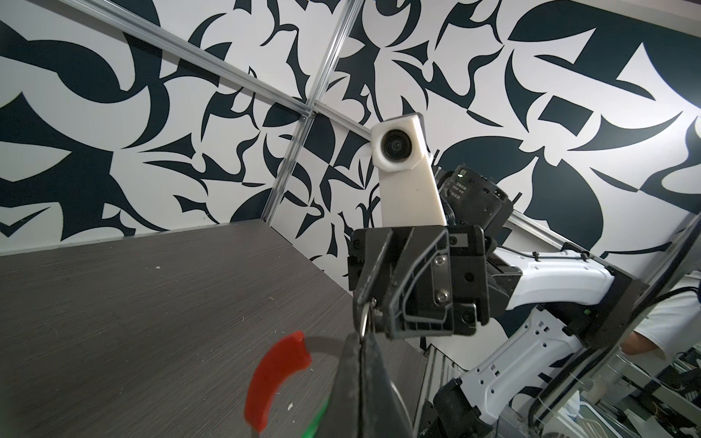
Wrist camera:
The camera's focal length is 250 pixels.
> how far is the surface at (465, 140) from the surface at (299, 42) in real life
a: 2153 mm
b: 551 mm
c: 1089 mm
b
> depth from camera for the surface at (484, 25)
a: 400 mm
b: 666 mm
b
> So which is further, the surface at (465, 140) or the surface at (169, 420)?
a: the surface at (169, 420)
b: the surface at (465, 140)
b
> Is the surface at (532, 334) in front of the surface at (240, 113), as seen from the camera?
a: No
b: Yes
b
> What's the camera depth reading for the surface at (467, 36)?
a: 4135 mm
b: 2269 mm
c: 1245 mm
d: 683 mm
d
> what is distance between the surface at (240, 113) and the surface at (484, 25)
a: 707 mm
b: 199 mm
c: 106 mm
d: 375 mm
a
> At what distance from the camera does the surface at (299, 42) appear?
a: 714 mm
b: 240 mm
c: 414 mm
a
